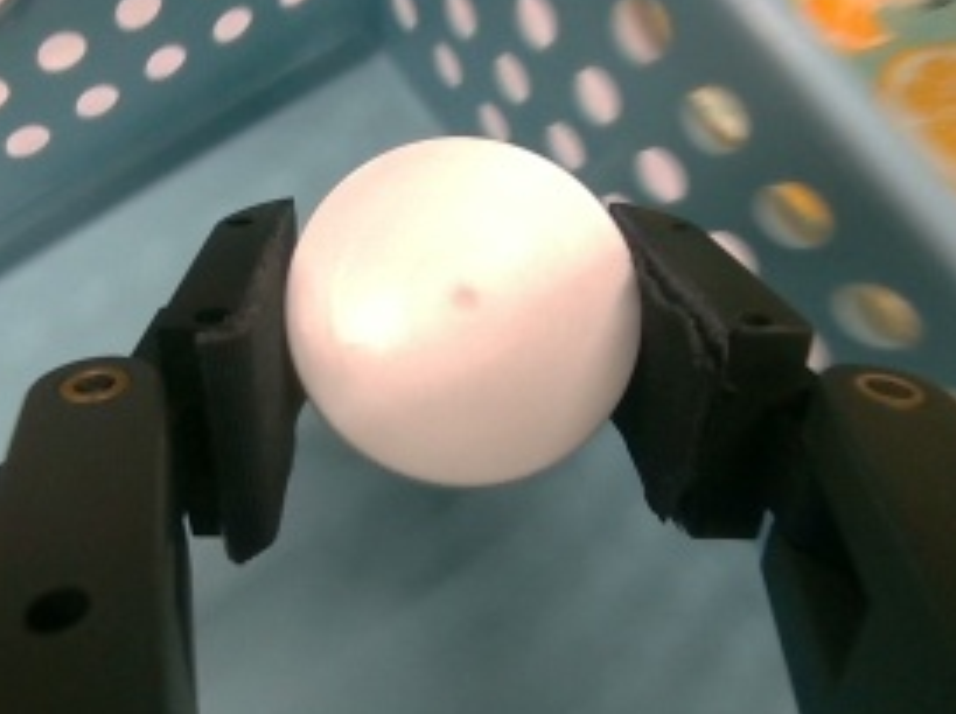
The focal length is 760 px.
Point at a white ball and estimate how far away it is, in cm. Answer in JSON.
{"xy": [463, 306], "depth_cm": 7.7}
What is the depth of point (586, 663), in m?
0.144
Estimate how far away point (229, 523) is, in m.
0.082
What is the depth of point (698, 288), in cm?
8.0
